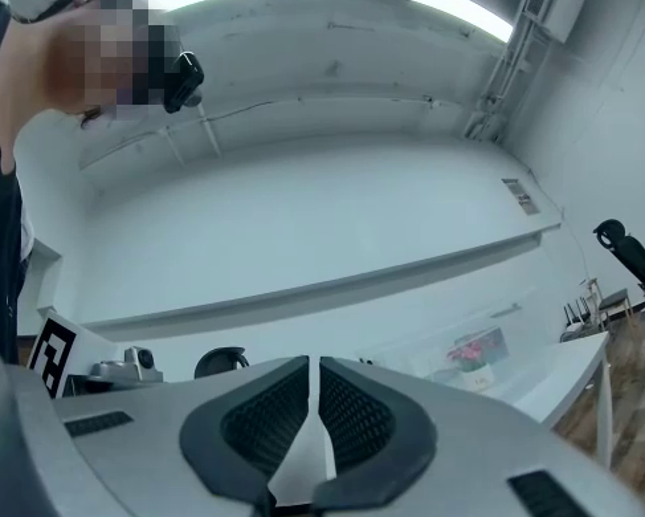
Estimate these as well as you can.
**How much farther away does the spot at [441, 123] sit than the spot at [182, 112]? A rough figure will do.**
about 0.7 metres

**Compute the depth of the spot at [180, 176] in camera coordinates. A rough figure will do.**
about 1.7 metres

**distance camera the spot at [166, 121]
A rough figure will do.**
about 1.4 metres

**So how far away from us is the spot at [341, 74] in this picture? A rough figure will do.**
about 1.6 metres

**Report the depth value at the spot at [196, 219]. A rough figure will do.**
about 1.5 metres

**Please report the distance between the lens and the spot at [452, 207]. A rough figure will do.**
about 1.7 metres

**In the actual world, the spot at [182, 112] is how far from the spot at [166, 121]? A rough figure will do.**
about 0.2 metres

